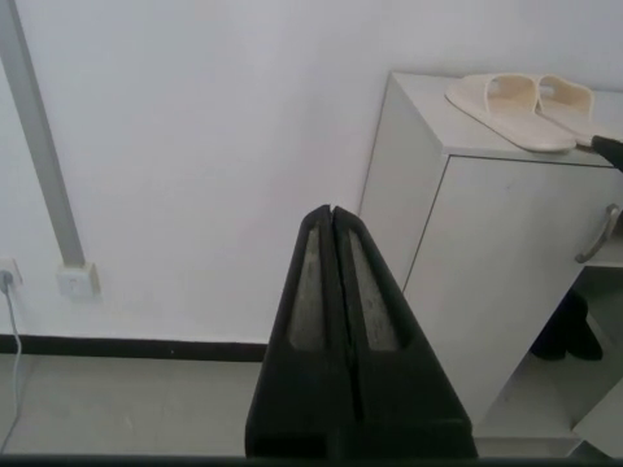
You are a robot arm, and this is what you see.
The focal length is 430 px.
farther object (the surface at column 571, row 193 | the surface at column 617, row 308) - the surface at column 617, row 308
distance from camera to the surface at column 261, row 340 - 849 millimeters
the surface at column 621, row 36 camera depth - 609 millimeters
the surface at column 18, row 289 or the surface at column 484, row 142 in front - the surface at column 484, row 142
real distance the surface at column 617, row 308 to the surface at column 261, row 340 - 619 millimeters
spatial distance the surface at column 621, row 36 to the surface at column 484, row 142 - 393 millimeters
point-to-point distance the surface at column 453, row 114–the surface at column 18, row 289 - 760 millimeters
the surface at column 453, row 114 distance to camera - 454 millimeters
